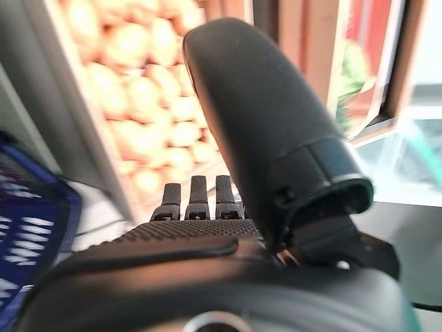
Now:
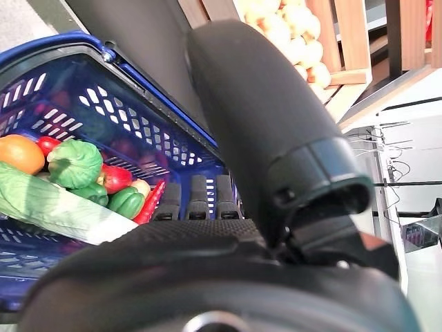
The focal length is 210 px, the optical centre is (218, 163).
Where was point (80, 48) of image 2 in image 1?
out of view
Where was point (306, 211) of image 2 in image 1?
on the gripper
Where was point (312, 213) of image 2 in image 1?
on the gripper
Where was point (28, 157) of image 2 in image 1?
out of view
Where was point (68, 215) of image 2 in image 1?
out of view
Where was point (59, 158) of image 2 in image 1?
out of view
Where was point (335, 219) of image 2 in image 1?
on the gripper
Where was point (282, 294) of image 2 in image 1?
on the gripper
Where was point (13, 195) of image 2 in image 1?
out of view
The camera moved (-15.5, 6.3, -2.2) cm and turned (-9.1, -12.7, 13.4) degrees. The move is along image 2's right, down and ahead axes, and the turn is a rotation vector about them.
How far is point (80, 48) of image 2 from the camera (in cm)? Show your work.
Match in image 1: out of view, so can't triangulate
Depth ≈ 21.5 cm
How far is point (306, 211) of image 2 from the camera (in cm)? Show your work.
Match in image 1: it moves with the camera, so can't triangulate
Depth ≈ 5.9 cm
